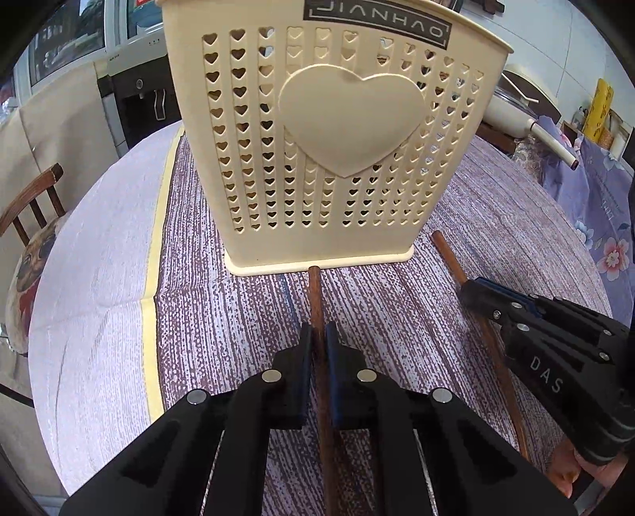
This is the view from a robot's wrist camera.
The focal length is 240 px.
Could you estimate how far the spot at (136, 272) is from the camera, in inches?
Close to 5.5 in.
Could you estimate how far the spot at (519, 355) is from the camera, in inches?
Close to 2.8 in.
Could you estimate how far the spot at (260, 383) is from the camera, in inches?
Close to 2.8 in.
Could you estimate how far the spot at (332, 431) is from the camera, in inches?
Close to 3.9 in.
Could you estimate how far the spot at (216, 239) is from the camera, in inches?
Close to 6.5 in.
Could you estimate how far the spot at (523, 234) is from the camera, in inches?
Close to 8.1 in.
